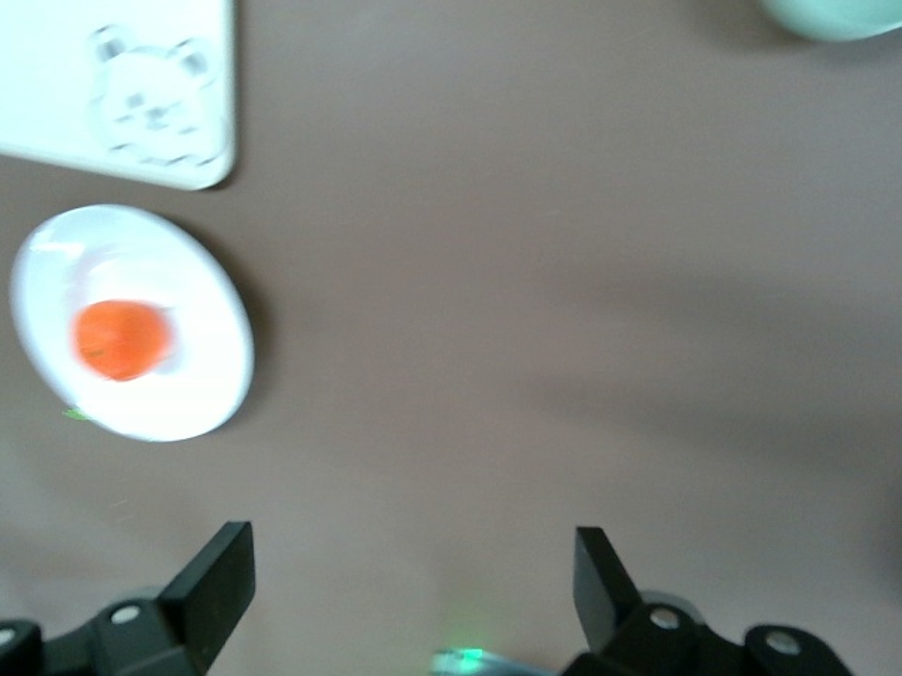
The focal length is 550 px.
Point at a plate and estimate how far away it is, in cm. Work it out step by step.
Pixel: (102, 252)
Edge pixels: (37, 228), (228, 418)
Size in pixels = √((228 - 37)² + (418 - 228)²) = 269 px
Physical size ≈ 23.8 cm
Depth = focal length · physical size / size in pixels = 550 · 23.8 / 269 = 48.7 cm
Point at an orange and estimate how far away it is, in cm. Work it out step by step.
Pixel: (123, 337)
Edge pixels: (122, 300), (122, 380)
Size in pixels = 380 - 300 = 80 px
Physical size ≈ 7.2 cm
Depth = focal length · physical size / size in pixels = 550 · 7.2 / 80 = 49.5 cm
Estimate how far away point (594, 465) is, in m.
0.499
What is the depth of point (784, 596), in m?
0.515
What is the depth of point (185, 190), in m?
0.472
